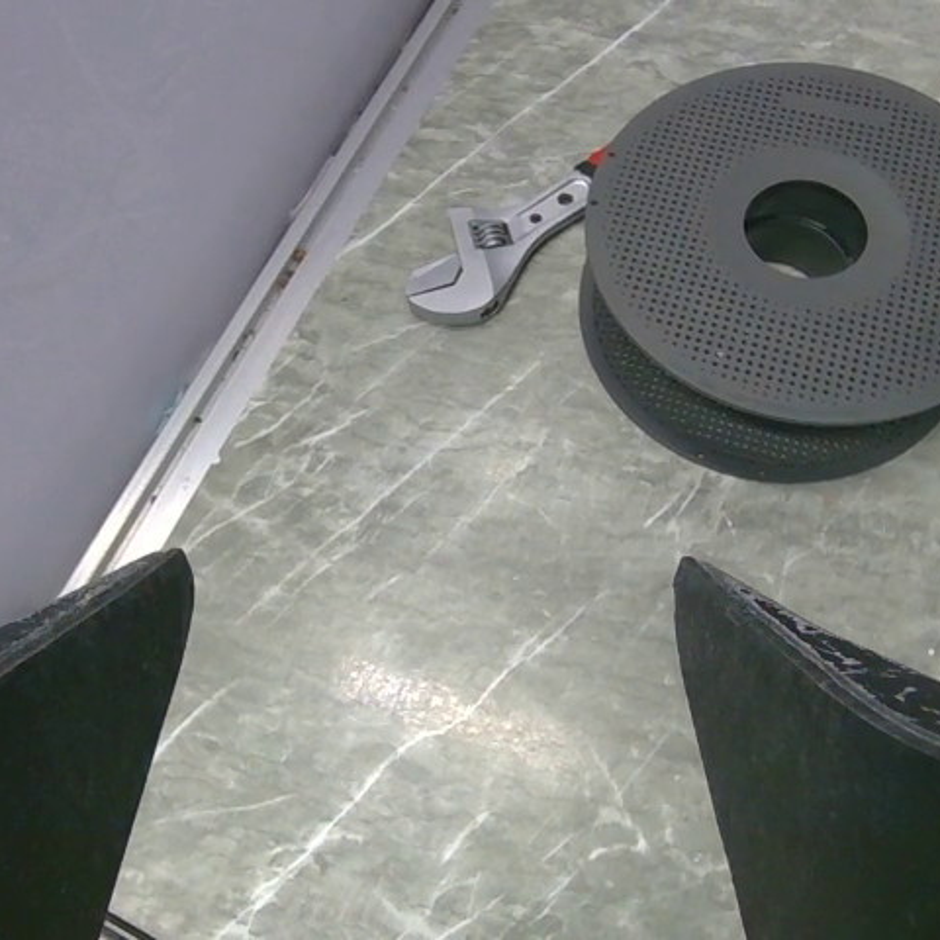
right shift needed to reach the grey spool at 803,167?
Yes
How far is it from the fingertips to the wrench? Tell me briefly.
12.5 inches from the fingertips.
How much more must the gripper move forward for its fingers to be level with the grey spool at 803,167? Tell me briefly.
11.1 inches ahead.
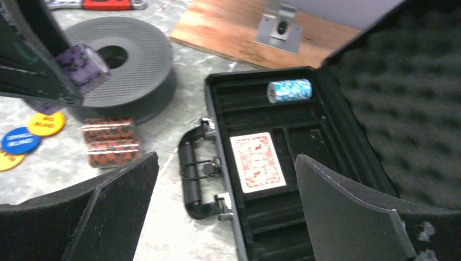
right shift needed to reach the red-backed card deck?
Yes
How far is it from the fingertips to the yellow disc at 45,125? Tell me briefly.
14.5 inches from the fingertips.
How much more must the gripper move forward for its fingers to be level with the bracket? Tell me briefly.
16.1 inches ahead.
